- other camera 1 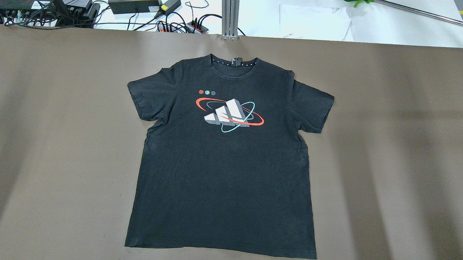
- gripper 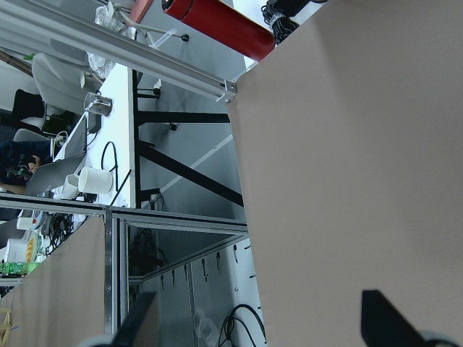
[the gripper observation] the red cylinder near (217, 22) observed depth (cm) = 57.7
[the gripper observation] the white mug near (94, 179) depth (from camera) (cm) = 113.1
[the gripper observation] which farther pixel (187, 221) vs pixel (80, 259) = pixel (187, 221)
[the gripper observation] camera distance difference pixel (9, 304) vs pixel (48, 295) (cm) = 41.8
